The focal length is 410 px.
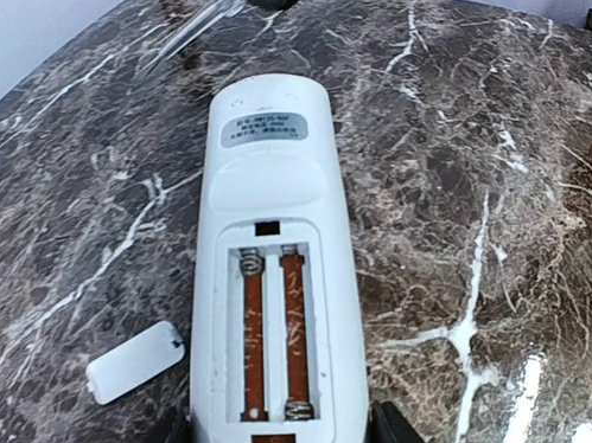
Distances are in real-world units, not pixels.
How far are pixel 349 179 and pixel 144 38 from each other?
357mm

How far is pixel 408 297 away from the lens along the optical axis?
0.21m

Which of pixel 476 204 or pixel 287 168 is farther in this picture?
pixel 476 204

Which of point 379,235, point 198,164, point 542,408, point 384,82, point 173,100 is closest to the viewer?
point 542,408

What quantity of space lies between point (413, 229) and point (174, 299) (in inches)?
5.86

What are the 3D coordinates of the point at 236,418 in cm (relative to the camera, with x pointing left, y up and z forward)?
(1.3, -4.5, 8.5)

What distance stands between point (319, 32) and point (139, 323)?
335mm

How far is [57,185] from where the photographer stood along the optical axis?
12.16 inches

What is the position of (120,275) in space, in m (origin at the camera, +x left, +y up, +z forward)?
(0.113, -0.036, 0.246)

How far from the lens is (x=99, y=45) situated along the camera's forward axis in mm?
470

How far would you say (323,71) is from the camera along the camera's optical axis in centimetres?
35.1

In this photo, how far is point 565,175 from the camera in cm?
24.8

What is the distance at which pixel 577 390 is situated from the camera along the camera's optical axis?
6.56 inches

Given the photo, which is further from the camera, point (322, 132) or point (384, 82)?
point (384, 82)

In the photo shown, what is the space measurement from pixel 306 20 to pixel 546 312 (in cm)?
37.7

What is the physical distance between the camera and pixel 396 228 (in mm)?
243

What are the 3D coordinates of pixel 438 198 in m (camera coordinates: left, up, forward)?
(-0.092, 0.014, 0.252)

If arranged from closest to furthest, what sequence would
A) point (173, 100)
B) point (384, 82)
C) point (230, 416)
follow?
point (230, 416) → point (384, 82) → point (173, 100)

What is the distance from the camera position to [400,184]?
10.33 inches

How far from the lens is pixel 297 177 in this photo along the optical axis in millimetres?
113

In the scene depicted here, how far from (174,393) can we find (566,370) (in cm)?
20.9

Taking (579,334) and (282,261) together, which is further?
(579,334)

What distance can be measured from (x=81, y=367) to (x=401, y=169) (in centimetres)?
24.2
